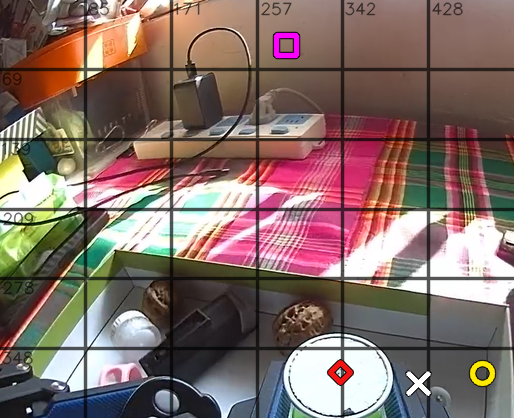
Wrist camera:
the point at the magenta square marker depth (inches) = 19
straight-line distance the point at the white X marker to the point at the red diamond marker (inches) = 3
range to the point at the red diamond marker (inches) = 4
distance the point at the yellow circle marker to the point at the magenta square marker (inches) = 19
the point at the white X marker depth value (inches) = 5
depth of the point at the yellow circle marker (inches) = 5
